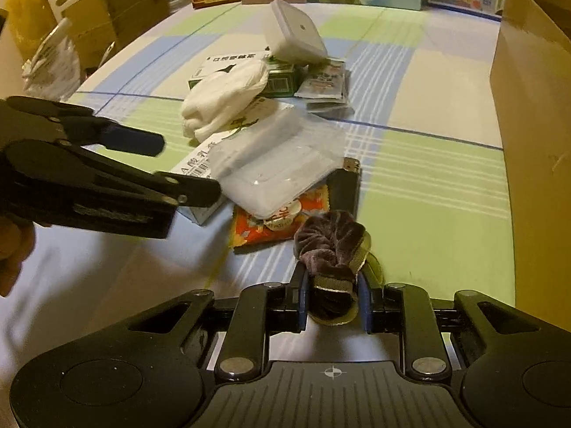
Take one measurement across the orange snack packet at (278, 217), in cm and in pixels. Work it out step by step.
Real size ≈ 6.6 cm
Edges: (231, 229), (328, 206)
Size in pixels = √((328 - 231)² + (229 - 206)²) = 100 px
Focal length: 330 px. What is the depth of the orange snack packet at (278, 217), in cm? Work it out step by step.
Distance from the camera = focal length × real size / size in pixels = 330 × 6.6 / 100 = 21.8 cm
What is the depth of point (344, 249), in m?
0.140
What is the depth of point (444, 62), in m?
0.356
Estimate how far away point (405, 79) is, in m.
0.333
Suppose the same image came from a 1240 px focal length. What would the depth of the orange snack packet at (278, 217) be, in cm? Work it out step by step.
Distance from the camera = focal length × real size / size in pixels = 1240 × 6.6 / 100 = 81.8 cm
